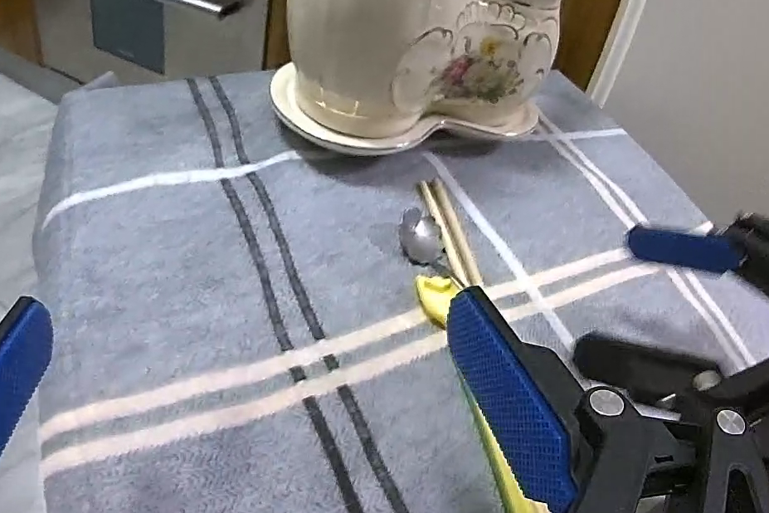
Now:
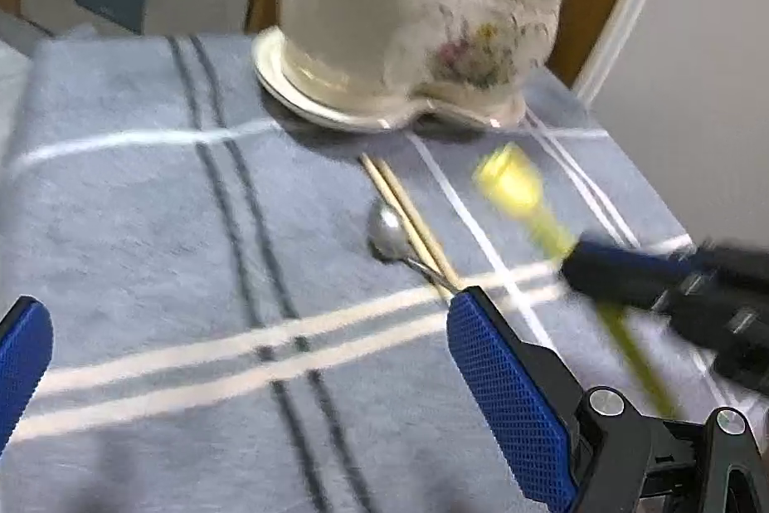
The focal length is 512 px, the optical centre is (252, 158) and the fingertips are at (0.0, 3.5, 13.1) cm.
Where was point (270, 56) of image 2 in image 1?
[285, 90]
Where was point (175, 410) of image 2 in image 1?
[211, 431]
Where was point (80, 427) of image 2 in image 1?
[123, 452]
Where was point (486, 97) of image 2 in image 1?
[497, 109]
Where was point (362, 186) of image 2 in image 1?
[381, 207]
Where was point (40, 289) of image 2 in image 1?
[78, 327]
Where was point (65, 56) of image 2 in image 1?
[87, 105]
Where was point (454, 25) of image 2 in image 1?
[457, 43]
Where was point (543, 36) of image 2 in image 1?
[546, 43]
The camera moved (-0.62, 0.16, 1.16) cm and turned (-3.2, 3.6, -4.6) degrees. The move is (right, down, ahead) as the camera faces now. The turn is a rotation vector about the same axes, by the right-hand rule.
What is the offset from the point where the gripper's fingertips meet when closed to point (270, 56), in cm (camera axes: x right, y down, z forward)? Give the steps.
Match in image 1: (285, 90)
Lens distortion: too large to triangulate
Depth by eye: about 29.5 cm
Right of the camera = (x - centre x) * depth / focal length = (270 - 252) * 29.5 / 512 = 1.0 cm
Down from the camera = (y - centre y) * depth / focal length = (56 - 158) * 29.5 / 512 = -5.9 cm
Offset = (right, down, depth) - fingertips = (1.0, -5.9, 29.5) - (0.0, 3.5, 13.1) = (1.0, -9.4, 16.4) cm
Between the fingers? no
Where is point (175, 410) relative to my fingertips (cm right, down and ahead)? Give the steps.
Match in image 1: (211, 431)
Lens distortion: too large to triangulate
Depth by eye: about 15.6 cm
Right of the camera: about -2.6 cm
Down from the camera: about 8.5 cm
Offset = (right, down, depth) - fingertips = (-2.6, 8.5, 15.6) - (0.0, 3.5, 13.1) = (-2.6, 5.0, 2.5) cm
Between the fingers? no
